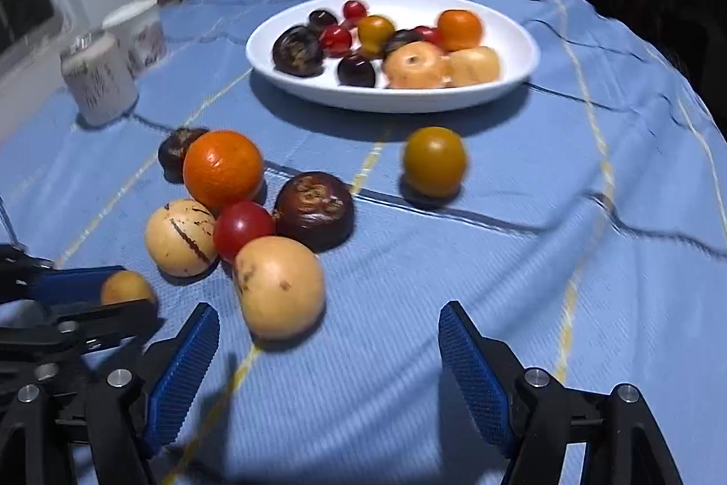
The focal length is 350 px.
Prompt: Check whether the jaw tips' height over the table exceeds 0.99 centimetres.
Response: yes

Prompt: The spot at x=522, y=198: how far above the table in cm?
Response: 0.0 centimetres

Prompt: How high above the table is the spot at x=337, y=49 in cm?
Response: 1.6 centimetres

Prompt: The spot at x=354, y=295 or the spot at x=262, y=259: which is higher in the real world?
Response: the spot at x=262, y=259

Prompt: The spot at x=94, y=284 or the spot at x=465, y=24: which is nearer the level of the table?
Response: the spot at x=94, y=284

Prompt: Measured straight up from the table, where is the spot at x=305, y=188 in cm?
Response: 2.0 centimetres

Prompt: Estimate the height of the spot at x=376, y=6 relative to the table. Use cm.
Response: 1.9 centimetres

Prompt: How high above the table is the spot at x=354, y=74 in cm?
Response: 2.6 centimetres

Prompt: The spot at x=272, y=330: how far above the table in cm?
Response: 2.1 centimetres

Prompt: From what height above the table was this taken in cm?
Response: 14.5 centimetres

